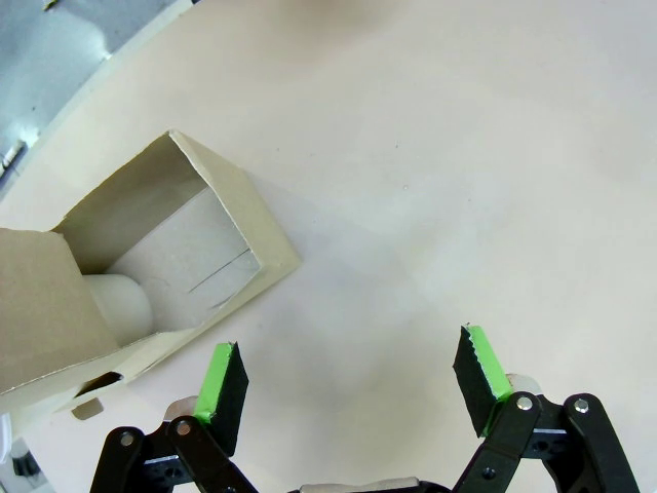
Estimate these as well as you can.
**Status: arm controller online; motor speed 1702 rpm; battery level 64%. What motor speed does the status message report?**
1702 rpm

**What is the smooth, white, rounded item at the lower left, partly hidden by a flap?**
A white object with a rounded end

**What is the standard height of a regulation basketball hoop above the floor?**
10 feet (about 3.05 metres)

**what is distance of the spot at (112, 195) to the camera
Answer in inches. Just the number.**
7.0

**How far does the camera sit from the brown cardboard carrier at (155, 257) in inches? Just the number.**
10.0

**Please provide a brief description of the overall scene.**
An open cardboard box containing a white rounded object rests on a pale surface at the left. Two black gripper fingers with bright green pads extend into view from the bottom, and the rest of the surface is largely empty.

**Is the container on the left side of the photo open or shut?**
Open

